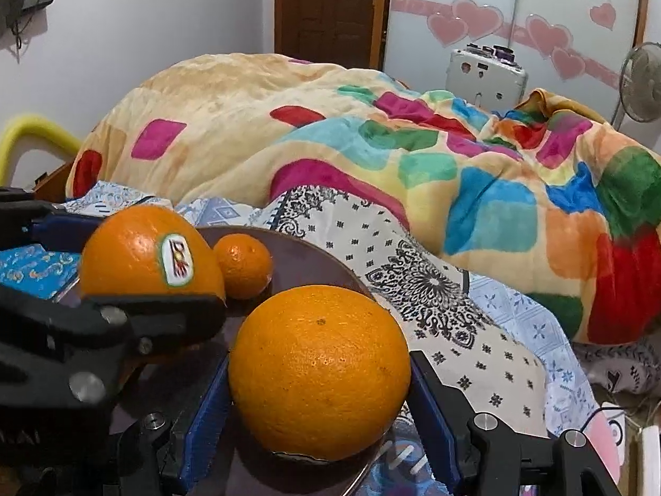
**Grasp planning: width of the larger orange located at x=318, y=360? Report lengths in m. Answer in a sentence.**
Width-wise, the larger orange located at x=318, y=360 comes in at 0.057 m.

